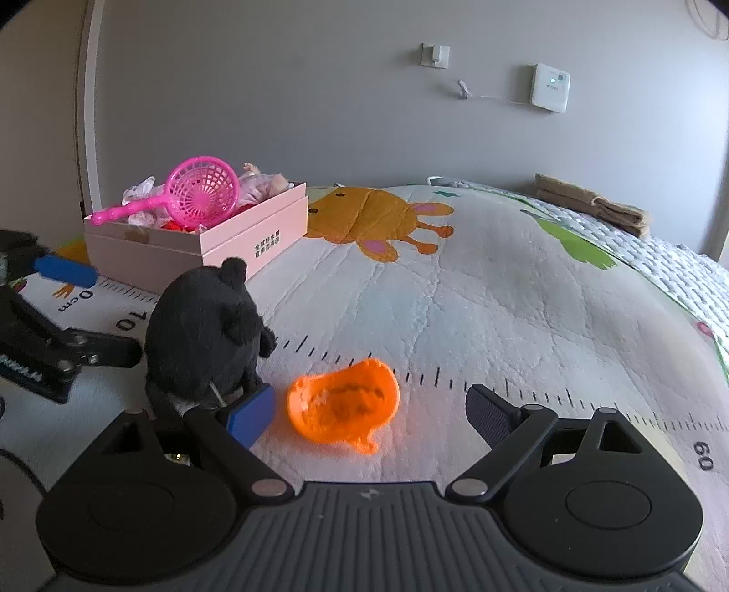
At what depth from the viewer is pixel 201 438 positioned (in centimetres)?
6.9

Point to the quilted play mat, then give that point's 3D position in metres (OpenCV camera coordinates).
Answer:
[479,309], at (0.099, 0.004, 0.303)

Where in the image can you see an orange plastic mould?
[344,403]

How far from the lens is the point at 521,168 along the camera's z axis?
1.019 m

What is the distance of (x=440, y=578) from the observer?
1.41 inches

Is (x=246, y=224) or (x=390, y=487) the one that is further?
(x=246, y=224)

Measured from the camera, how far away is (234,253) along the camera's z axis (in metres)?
0.274

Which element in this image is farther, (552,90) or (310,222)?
(552,90)

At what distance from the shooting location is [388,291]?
1.045ft

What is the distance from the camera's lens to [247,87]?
3.162ft

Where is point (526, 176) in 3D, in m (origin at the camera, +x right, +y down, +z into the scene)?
(0.535, -0.445, 1.030)

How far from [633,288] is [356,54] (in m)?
1.037

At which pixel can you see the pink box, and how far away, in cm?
(255, 232), 29.9 cm

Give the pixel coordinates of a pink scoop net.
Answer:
(201, 191)

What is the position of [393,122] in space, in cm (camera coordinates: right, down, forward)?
(7.3, -59.9, 100.1)

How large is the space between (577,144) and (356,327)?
1.156m

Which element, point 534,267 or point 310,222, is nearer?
point 534,267

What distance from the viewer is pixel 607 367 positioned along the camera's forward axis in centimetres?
24.2

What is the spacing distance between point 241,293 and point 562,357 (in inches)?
9.73

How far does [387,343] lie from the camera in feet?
0.822

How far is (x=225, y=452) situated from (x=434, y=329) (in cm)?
22.3
